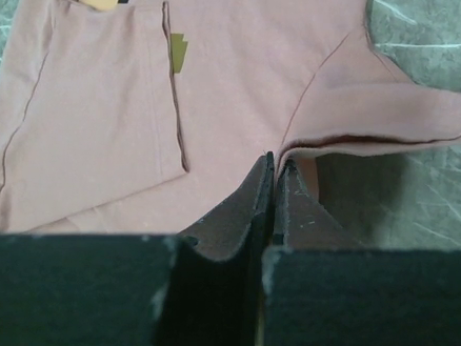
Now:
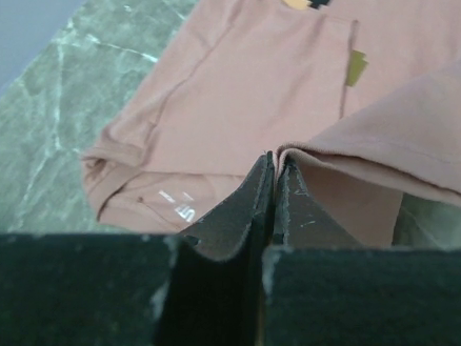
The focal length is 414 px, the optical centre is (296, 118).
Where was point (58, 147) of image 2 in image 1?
out of view
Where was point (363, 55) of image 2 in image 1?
[181, 35]
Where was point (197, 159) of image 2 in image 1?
[54, 204]
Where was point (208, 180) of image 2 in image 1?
[72, 221]
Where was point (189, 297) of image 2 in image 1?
on the gripper
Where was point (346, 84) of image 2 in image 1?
[173, 72]
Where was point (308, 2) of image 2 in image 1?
out of view
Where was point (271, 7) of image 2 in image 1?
[80, 17]
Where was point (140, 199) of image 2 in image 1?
hidden
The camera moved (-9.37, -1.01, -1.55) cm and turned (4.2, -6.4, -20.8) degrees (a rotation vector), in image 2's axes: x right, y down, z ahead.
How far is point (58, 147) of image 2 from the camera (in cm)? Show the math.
Same point in image 1: out of view, so can't triangulate
Depth by eye ≈ 46.3 cm
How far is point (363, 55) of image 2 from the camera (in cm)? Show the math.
Same point in image 1: (181, 35)
Lens distortion: small
With the camera's turn undone = (181, 35) rotated by (-4.2, 6.4, 20.8) degrees = (260, 41)
Disparity in x = 260 − 363 = -103 px
Pixels from centre = 260 − 296 = -36 px
Depth = (focal length × move right − pixels from centre × move ahead) ÷ disparity = (414 × (-9.37) − (-36) × (-1.55)) ÷ (-103) = (-3879.18 − 55.8) ÷ (-103) = -3934.98 ÷ (-103) = 38.2 cm
